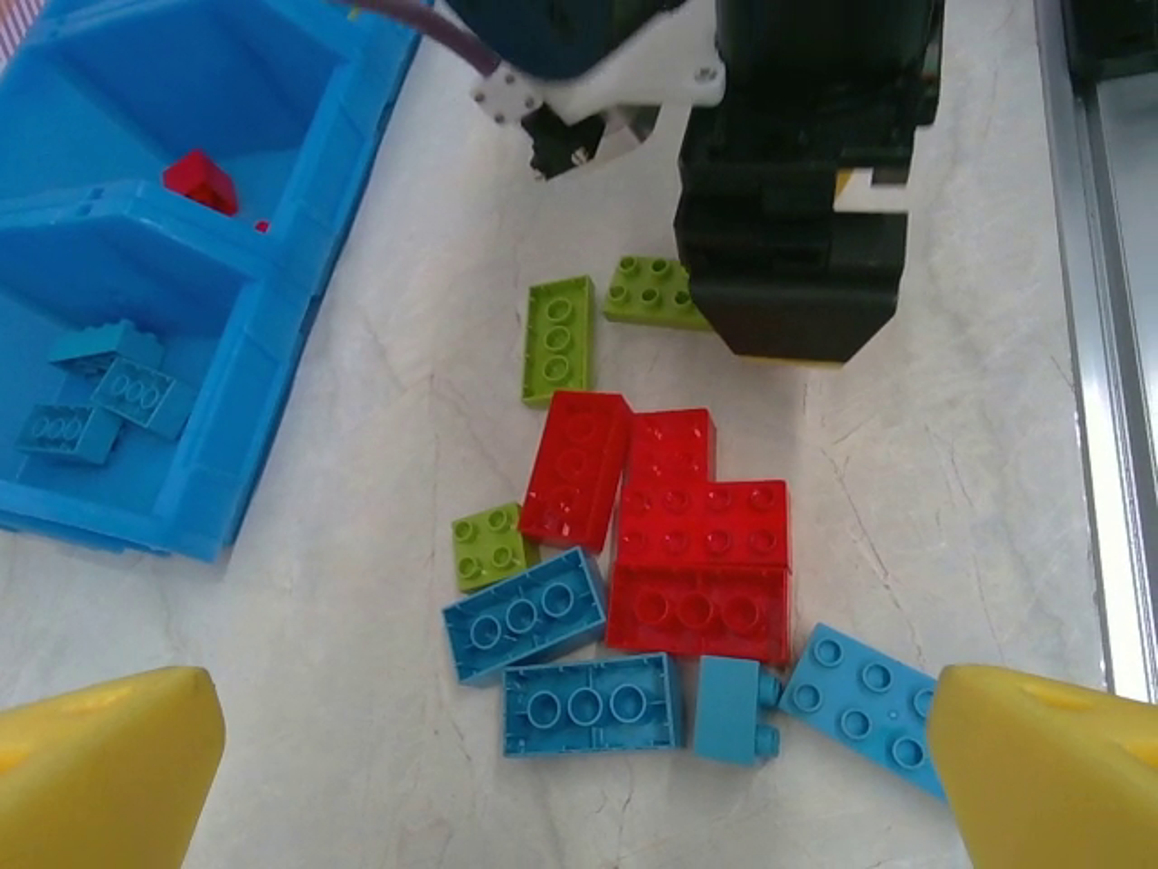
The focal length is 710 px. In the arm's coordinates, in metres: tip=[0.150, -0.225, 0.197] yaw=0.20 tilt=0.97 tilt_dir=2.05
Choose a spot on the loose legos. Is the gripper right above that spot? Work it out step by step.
Loose legos: pixel (697, 544)
Going straight down, the gripper lands at: (753, 753)
Offset right in the picture ≈ -0.014 m
Offset up in the picture ≈ 0.072 m
Picture right, in the arm's axes = (cos(yaw), sin(yaw)) = (cos(0.20), sin(0.20)) = (0.980, 0.199)
Picture up, in the arm's axes = (-sin(yaw), cos(yaw)) = (-0.199, 0.980)
Move = offset right × picture right + offset up × picture up = -0.014 × (0.980, 0.199) + 0.072 × (-0.199, 0.980) = (-0.028, 0.068) m
Target = tip + move = (0.150, -0.225) + (-0.028, 0.068) = (0.122, -0.157) m
Distance to move = √((-0.028)² + 0.068²) = 0.074 m
Lined up (within 0.02 m)? 0.074 ≥ 0.02, so no
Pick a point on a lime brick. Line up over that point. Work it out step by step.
Lime brick: pixel (652, 290)
Going straight down, the gripper lands at: (753, 753)
Offset right in the picture ≈ -0.026 m
Offset up in the picture ≈ 0.195 m
Picture right, in the arm's axes = (cos(yaw), sin(yaw)) = (cos(0.20), sin(0.20)) = (0.980, 0.199)
Picture up, in the arm's axes = (-sin(yaw), cos(yaw)) = (-0.199, 0.980)
Move = offset right × picture right + offset up × picture up = -0.026 × (0.980, 0.199) + 0.195 × (-0.199, 0.980) = (-0.064, 0.186) m
Target = tip + move = (0.150, -0.225) + (-0.064, 0.186) = (0.086, -0.039) m
Distance to move = √((-0.064)² + 0.186²) = 0.197 m
Lined up before moving (within 0.02 m)? 0.197 ≥ 0.02, so no
